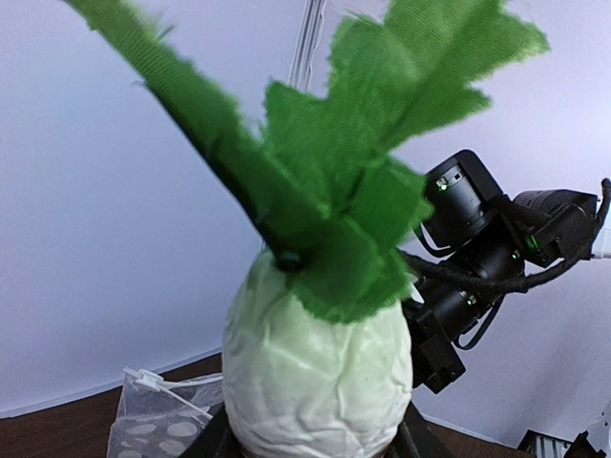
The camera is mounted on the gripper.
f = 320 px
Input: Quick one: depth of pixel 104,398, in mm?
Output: Estimated at 427 mm.
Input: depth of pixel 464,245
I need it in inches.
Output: Depth: 9.6 in.
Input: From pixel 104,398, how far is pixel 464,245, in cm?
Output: 58.4 cm
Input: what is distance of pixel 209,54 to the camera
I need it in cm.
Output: It's about 54.0 cm away.
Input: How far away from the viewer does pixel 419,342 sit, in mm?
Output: Pixel 419,342 sits about 203 mm away.
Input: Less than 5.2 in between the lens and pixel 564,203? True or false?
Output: false
